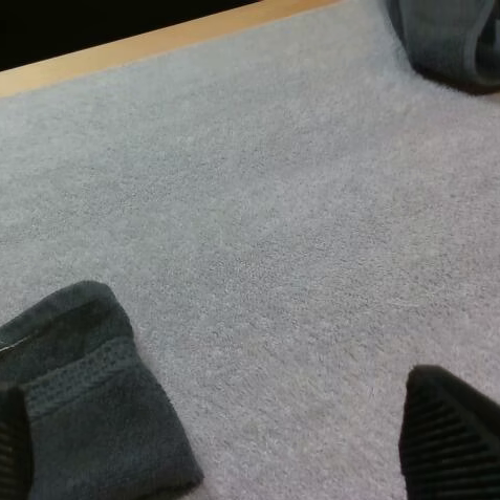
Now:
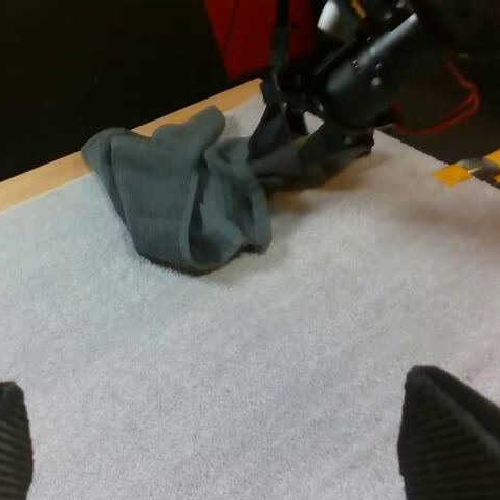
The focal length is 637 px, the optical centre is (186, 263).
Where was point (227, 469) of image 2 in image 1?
[476, 275]
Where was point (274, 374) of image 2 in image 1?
out of view
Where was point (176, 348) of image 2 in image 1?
[437, 158]
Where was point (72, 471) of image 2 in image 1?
[301, 244]
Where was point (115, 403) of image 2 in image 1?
[357, 196]
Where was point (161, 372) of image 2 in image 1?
[415, 177]
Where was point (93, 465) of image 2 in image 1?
[323, 244]
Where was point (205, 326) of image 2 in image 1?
[477, 142]
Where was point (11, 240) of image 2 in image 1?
[274, 46]
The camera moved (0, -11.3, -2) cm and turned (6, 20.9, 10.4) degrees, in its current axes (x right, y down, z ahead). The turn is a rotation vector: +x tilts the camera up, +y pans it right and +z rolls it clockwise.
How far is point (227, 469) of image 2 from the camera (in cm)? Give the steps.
Same point in image 1: (476, 275)
Lens distortion: small
Corrected for the turn = (476, 275) rotated by (-6, -20.9, -10.4) degrees = (231, 310)
Disparity in y = 310 - 469 = -159 px
Pixels from centre = 310 - 263 = 47 px
Depth = (focal length * move down - pixels from centre * move ahead) / disparity = (637 * (-11.3) - 47 * (-2)) / (-159) = (-7198.1 - (-94)) / (-159) = -7104.1 / (-159) = 44.7 cm
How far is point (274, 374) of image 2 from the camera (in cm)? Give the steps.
Same point in image 1: out of view, so can't triangulate
Estimated depth ≈ 51.3 cm
